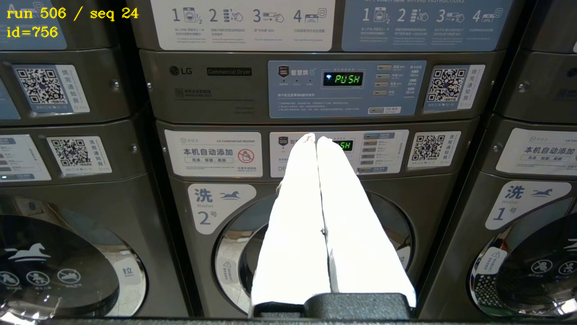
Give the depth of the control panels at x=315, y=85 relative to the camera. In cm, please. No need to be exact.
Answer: About 53 centimetres.
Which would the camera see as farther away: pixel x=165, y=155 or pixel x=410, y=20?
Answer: Pixel x=165, y=155 is farther.
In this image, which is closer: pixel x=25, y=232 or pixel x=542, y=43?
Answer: Looks like pixel x=542, y=43.
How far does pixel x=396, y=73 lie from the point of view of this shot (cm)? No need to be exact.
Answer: Maybe 53 centimetres.
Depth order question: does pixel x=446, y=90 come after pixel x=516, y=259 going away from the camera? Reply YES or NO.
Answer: NO.
